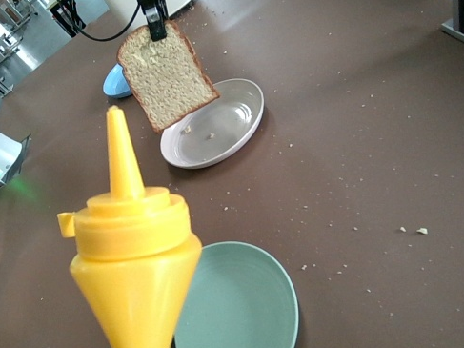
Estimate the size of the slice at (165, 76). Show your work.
Physical size ~ 12.7 cm
Opposite edges: (138, 29), (188, 114)
Size in the image = sqrt((188 - 138)**2 + (114 - 29)**2) = 99 px
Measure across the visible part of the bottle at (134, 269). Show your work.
Physical size ~ 4.2 cm
Opposite edges: (82, 291), (200, 243)
Size in the image = sqrt((200 - 82)**2 + (291 - 243)**2) = 127 px
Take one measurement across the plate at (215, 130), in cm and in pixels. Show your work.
Physical size ~ 19.1 cm
Opposite edges: (174, 165), (258, 87)
Size in the image = sqrt((258 - 174)**2 + (165 - 87)**2) = 115 px
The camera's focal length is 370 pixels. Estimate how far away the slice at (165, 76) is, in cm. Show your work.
Depth = focal length * physical size / size in the image = 370 * 12.7 / 99 = 47.5 cm
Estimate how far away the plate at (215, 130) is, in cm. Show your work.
Depth = focal length * physical size / size in the image = 370 * 19.1 / 115 = 61.5 cm
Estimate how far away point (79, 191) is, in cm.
78.8
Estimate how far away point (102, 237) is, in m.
0.11
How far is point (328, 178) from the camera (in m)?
0.47
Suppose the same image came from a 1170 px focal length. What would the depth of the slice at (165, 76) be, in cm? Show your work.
Depth = focal length * physical size / size in the image = 1170 * 12.7 / 99 = 150.1 cm
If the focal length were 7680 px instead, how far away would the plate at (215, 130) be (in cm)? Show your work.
Depth = focal length * physical size / size in the image = 7680 * 19.1 / 115 = 1275.5 cm
